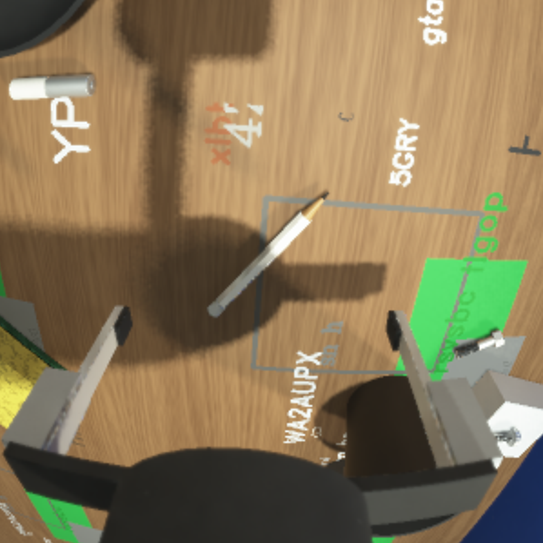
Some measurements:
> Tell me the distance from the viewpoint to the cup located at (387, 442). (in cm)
roughly 21.1 cm
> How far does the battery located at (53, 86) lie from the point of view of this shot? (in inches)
roughly 6.6 in
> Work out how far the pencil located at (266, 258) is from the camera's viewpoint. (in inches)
roughly 8.4 in
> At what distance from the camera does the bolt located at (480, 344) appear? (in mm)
roughly 242 mm
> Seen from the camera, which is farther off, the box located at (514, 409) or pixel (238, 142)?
the box located at (514, 409)
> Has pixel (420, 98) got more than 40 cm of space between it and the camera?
no
